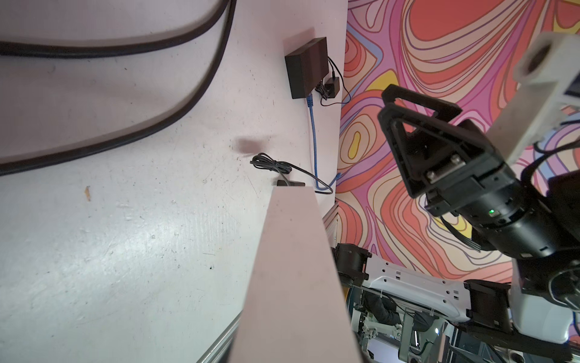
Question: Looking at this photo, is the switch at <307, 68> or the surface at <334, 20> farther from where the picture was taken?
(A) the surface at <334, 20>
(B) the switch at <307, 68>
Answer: (A) the surface at <334, 20>

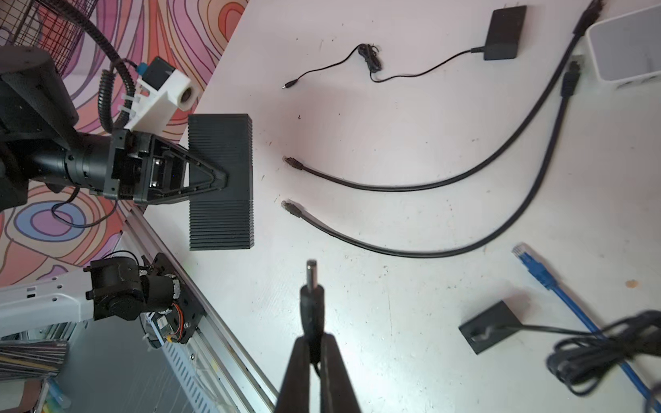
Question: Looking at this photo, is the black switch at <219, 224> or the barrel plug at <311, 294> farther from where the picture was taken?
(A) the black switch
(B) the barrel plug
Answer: (A) the black switch

